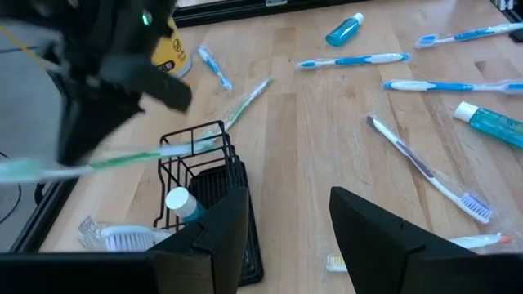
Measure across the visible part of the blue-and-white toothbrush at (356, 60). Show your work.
Real size ~ 19.0 cm
Endpoints: (296, 65), (409, 56)
Size in pixels = sqrt((409 - 296)**2 + (65 - 56)**2) = 113 px
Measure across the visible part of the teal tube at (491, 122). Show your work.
Real size ~ 2.6 cm
Endpoints: (487, 132), (495, 113)
Size in pixels = sqrt((495 - 487)**2 + (132 - 113)**2) = 21 px
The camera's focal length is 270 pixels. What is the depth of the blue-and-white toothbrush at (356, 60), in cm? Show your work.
Distance = focal length * real size / size in pixels = 270 * 19.0 / 113 = 45.4 cm
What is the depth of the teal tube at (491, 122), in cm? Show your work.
Distance = focal length * real size / size in pixels = 270 * 2.6 / 21 = 33.4 cm
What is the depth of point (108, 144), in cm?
45.3
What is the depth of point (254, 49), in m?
0.547
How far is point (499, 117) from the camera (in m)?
0.324
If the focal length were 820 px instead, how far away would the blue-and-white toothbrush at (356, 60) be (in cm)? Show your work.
Distance = focal length * real size / size in pixels = 820 * 19.0 / 113 = 137.9 cm
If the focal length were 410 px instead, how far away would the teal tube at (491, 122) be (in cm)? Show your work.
Distance = focal length * real size / size in pixels = 410 * 2.6 / 21 = 50.8 cm
